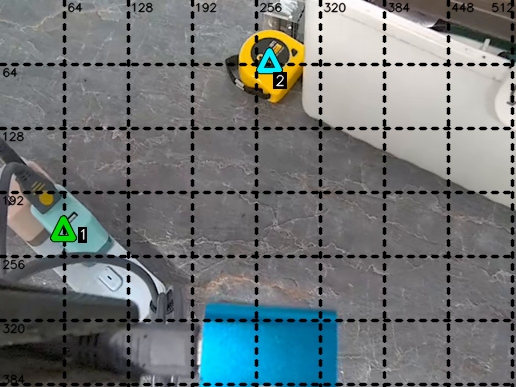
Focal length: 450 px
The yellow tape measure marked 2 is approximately 6.3 centimetres in width.
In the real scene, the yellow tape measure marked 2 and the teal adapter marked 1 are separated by 22.4 centimetres, point to point.
